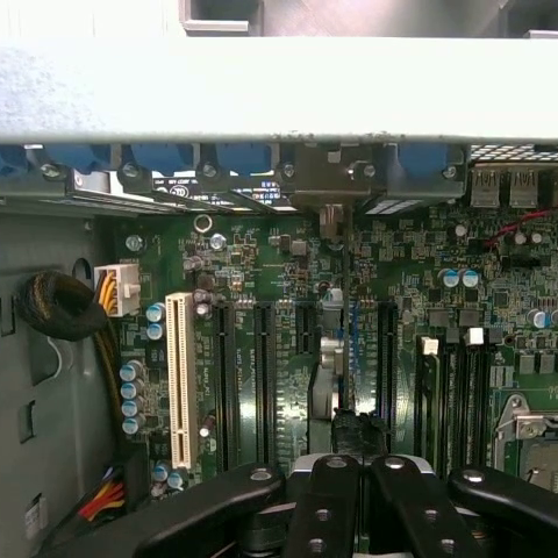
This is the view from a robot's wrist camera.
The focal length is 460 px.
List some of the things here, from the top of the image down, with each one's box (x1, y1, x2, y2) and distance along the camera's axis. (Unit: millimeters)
1. white power connector: [94, 264, 141, 317]; 211 mm
2. black cable bundle: [16, 271, 108, 342]; 173 mm
3. white pci slot: [165, 293, 198, 470]; 219 mm
4. black memory slot: [295, 301, 320, 355]; 228 mm
5. black memory slot: [253, 302, 277, 464]; 231 mm
6. black memory slot: [212, 302, 239, 471]; 232 mm
7. black memory slot: [377, 302, 398, 432]; 228 mm
8. blue capacitor: [145, 302, 166, 323]; 223 mm
9. black memory slot: [414, 337, 429, 457]; 232 mm
10. black memory slot: [445, 345, 471, 468]; 231 mm
11. black memory slot: [468, 346, 491, 466]; 230 mm
12. blue capacitor: [119, 359, 144, 382]; 225 mm
13. blue capacitor: [120, 379, 144, 400]; 226 mm
14. blue capacitor: [122, 415, 145, 436]; 226 mm
15. blue capacitor: [151, 462, 172, 482]; 231 mm

